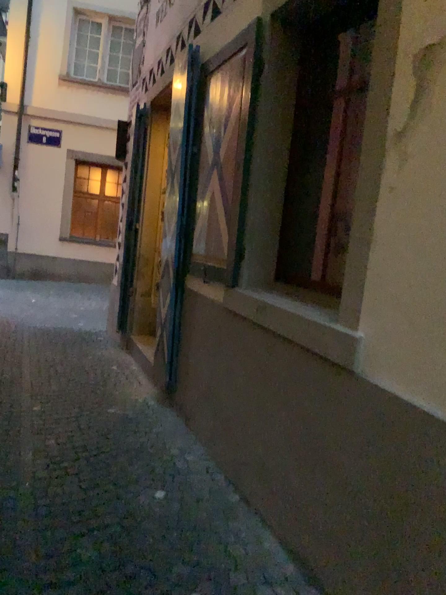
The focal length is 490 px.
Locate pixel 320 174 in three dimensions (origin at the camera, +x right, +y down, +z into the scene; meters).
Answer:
(0.53, -0.63, 2.66)

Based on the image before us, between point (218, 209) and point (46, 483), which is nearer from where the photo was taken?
point (46, 483)

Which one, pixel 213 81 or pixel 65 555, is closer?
pixel 65 555

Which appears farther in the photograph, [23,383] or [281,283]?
[23,383]

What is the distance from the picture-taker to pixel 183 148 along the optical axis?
3.74 m

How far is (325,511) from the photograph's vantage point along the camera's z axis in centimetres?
196

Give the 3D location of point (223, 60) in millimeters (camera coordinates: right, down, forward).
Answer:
(5, -1472, 3154)

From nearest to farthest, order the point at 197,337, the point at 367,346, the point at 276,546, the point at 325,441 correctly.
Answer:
the point at 367,346, the point at 325,441, the point at 276,546, the point at 197,337

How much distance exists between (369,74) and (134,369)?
373 centimetres

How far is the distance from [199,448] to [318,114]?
2.15m

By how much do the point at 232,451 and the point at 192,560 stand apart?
2.63 ft

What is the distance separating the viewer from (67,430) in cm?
331

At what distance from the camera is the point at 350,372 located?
1897 mm

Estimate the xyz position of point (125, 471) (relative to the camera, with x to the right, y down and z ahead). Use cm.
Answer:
(-55, 102, 279)

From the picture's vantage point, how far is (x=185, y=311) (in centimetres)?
371

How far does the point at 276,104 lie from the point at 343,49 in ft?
1.62

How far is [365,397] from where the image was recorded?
5.90 feet

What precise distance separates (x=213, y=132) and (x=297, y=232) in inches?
36.3

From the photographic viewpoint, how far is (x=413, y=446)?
1552 mm

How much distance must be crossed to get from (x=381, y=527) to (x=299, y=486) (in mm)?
525

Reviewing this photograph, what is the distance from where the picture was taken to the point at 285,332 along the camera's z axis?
2.35 m

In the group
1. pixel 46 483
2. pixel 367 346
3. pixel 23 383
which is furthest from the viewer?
pixel 23 383

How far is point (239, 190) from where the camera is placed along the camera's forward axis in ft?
9.58
